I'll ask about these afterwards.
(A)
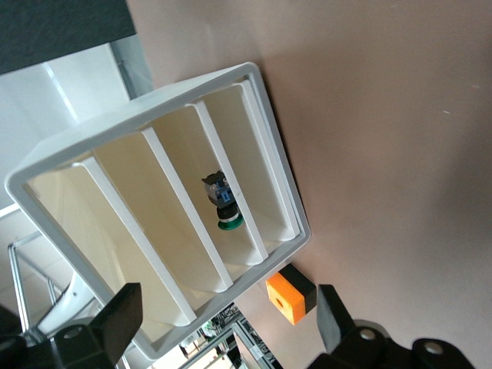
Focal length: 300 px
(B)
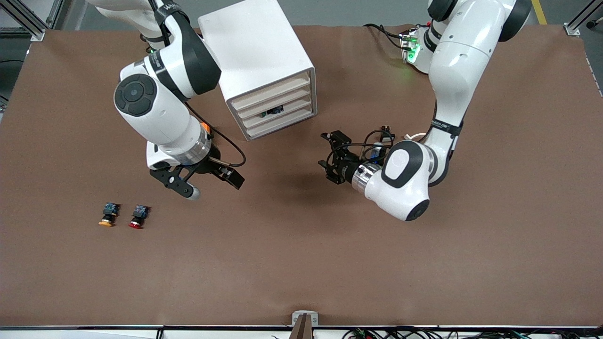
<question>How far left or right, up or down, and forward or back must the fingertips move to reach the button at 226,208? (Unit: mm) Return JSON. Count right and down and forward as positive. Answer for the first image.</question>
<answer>{"right_mm": -20, "down_mm": -12, "forward_mm": 247}</answer>
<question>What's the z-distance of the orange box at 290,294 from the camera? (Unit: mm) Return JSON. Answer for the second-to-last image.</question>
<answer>{"result_mm": 555}</answer>
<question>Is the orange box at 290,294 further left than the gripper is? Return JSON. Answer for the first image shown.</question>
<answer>{"result": false}</answer>
